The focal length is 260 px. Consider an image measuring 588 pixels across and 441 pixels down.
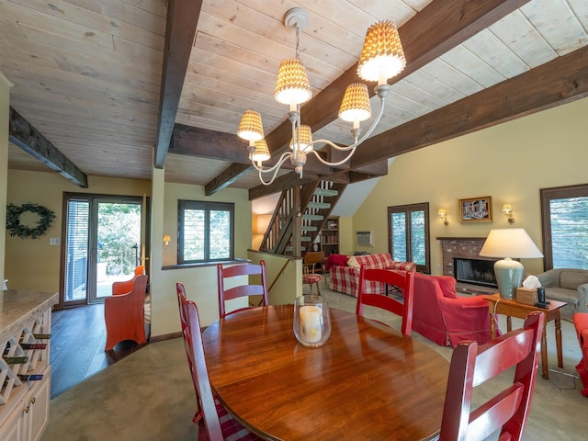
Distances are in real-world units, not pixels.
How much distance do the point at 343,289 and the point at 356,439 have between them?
5.23 m

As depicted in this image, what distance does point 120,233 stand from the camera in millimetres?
5031

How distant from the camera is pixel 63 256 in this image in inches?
179

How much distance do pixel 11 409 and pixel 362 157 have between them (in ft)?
10.6

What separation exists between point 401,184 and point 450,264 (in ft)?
8.27

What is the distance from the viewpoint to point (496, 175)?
18.4 ft

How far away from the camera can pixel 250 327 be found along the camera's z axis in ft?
4.88

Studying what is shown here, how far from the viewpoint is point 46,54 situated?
1.51 m

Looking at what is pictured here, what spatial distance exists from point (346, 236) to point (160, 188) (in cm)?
679

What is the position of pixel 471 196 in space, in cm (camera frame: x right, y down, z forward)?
(413, -57, 604)

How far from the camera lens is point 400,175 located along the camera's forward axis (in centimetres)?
756

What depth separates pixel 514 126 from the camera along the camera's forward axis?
211 inches

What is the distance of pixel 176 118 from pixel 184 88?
61 cm

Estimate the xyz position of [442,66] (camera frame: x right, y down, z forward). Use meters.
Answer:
(0.96, -0.99, 1.68)

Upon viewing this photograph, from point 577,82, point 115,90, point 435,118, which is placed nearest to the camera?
point 577,82

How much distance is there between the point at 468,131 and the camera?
6.78ft

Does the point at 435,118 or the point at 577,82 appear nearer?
the point at 577,82

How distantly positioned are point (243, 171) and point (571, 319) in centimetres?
518

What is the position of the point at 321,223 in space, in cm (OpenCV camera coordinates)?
(61, 7, 586)

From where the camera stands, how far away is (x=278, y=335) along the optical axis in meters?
1.36

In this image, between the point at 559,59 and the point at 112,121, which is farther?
the point at 112,121

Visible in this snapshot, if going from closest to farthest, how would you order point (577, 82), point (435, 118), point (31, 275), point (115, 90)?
point (577, 82) → point (115, 90) → point (435, 118) → point (31, 275)

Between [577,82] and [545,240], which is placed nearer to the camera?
[577,82]
